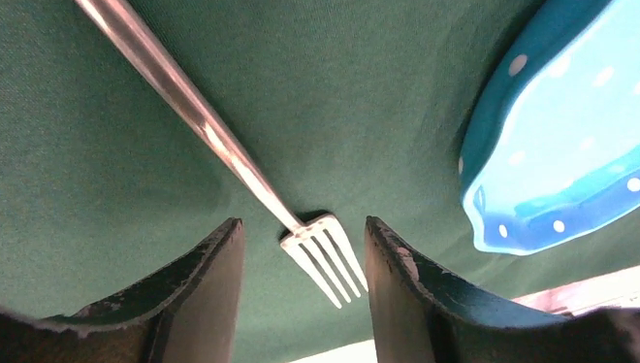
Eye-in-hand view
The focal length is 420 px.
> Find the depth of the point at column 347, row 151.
About 15.6 cm
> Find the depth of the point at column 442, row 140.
About 17.3 cm
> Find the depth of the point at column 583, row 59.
About 15.6 cm
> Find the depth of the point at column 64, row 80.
About 9.8 cm
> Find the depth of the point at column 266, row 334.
About 24.3 cm
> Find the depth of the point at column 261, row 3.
About 10.3 cm
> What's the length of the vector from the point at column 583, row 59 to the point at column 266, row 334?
About 20.5 cm
